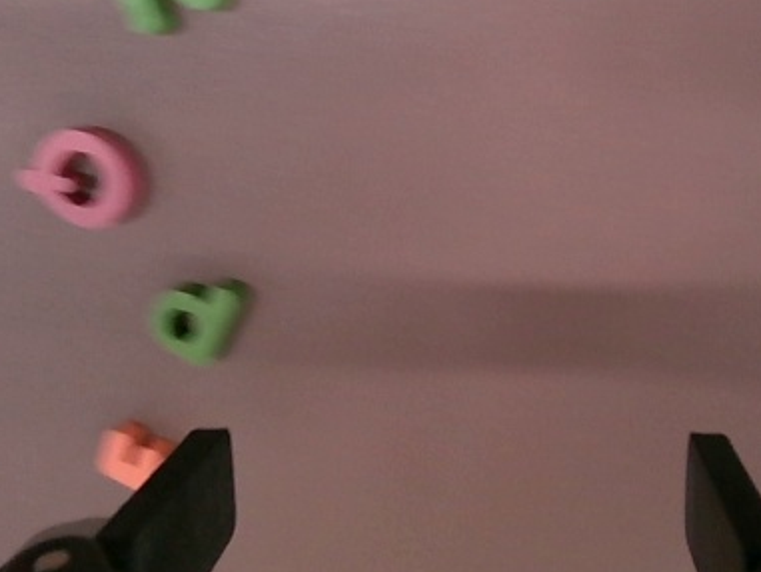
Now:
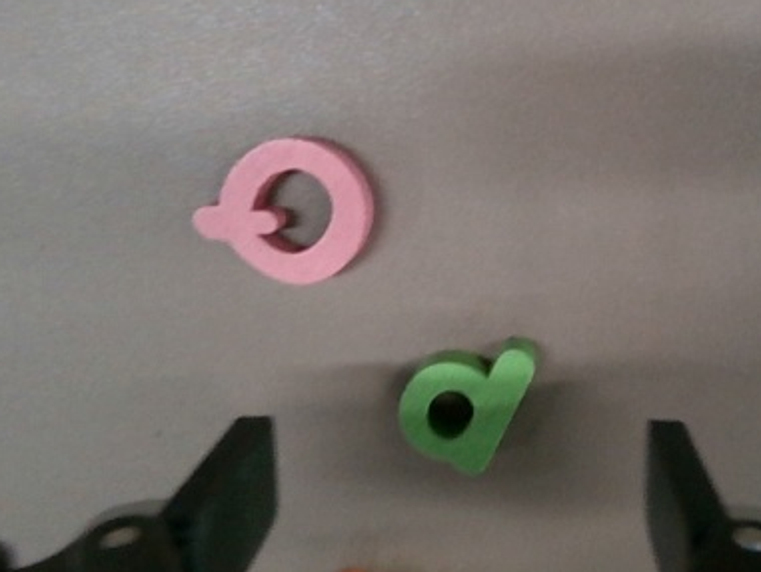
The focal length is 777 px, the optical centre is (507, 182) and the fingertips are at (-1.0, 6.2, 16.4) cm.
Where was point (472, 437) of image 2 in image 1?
[199, 341]
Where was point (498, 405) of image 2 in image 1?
[217, 323]
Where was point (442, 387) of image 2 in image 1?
[178, 307]
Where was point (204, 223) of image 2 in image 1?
[18, 180]
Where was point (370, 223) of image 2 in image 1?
[131, 192]
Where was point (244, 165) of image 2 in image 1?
[44, 145]
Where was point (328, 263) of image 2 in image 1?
[109, 216]
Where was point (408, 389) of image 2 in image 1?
[155, 305]
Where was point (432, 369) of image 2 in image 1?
[173, 295]
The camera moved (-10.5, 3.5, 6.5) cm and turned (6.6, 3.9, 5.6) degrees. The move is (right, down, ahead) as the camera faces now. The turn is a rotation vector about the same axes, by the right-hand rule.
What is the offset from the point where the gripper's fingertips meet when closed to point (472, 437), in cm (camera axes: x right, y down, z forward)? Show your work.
Same point in image 1: (199, 341)
Lens distortion: small
Without the rotation = (199, 341) rotated by (-6.6, -3.9, -5.6) degrees = (147, 478)
Parallax in x = 147 - 472 = -325 px
Pixels from centre = 147 - 507 = -360 px
Depth = (focal length × move right - pixels from centre × move ahead) / parallax = (777 × (-10.5) - (-360) × 6.5) / (-325) = (-8158.5 - (-2340)) / (-325) = -5818.5 / (-325) = 17.9 cm
Right of the camera = (x - centre x) × depth / focal length = (472 - 507) × 17.9 / 777 = -0.8 cm
Down from the camera = (y - centre y) × depth / focal length = (437 - 182) × 17.9 / 777 = 5.9 cm
From the fingertips = (right, down, depth) - fingertips = (-0.8, 5.9, 17.9) - (-1.0, 6.2, 16.4) = (0.2, -0.3, 1.5) cm
Between the fingers? maybe
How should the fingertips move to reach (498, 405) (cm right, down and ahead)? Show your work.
Same point in image 1: (217, 323)
Lens distortion: small
Without the rotation = (217, 323) rotated by (-6.6, -3.9, -5.6) degrees = (166, 456)
Parallax in x = 166 - 498 = -332 px
Pixels from centre = 166 - 507 = -341 px
Depth = (focal length × move right - pixels from centre × move ahead) / parallax = (777 × (-10.5) - (-341) × 6.5) / (-332) = (-8158.5 - (-2216.5)) / (-332) = -5942 / (-332) = 17.9 cm
Right of the camera = (x - centre x) × depth / focal length = (498 - 507) × 17.9 / 777 = -0.2 cm
Down from the camera = (y - centre y) × depth / focal length = (405 - 182) × 17.9 / 777 = 5.1 cm
From the fingertips = (right, down, depth) - fingertips = (-0.2, 5.1, 17.9) - (-1.0, 6.2, 16.4) = (0.8, -1.1, 1.5) cm
Between the fingers? no
